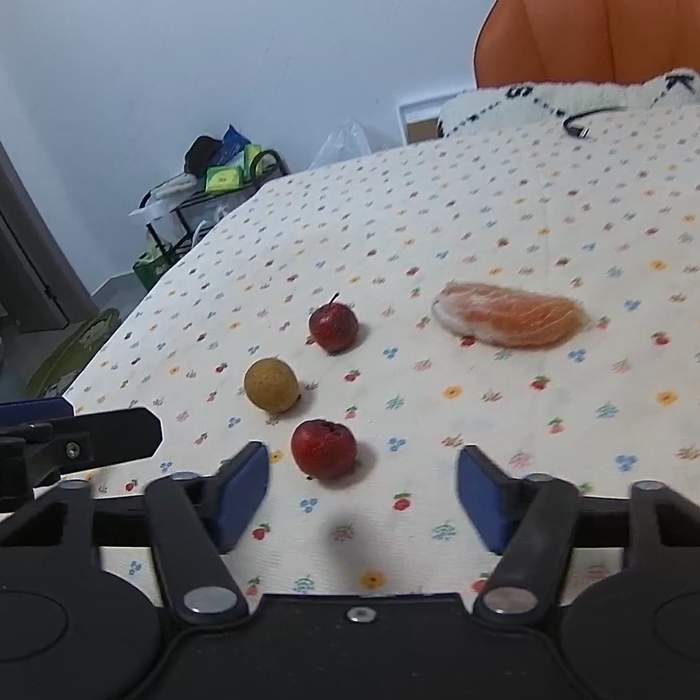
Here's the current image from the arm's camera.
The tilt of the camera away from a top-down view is 55°.
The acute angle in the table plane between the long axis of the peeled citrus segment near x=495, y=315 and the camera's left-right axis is 30°.
